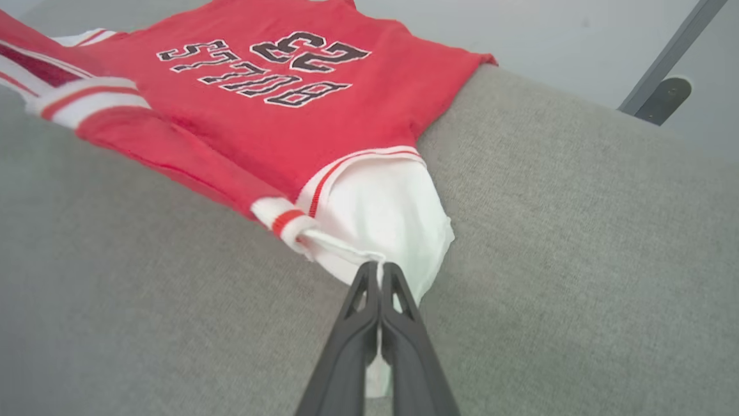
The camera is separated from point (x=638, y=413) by 0.173 meters.
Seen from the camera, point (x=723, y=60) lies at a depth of 0.357 meters.
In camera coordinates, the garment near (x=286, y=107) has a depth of 0.247 meters.
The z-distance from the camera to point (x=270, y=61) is 0.289 meters.
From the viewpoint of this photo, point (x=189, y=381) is 0.196 meters away.
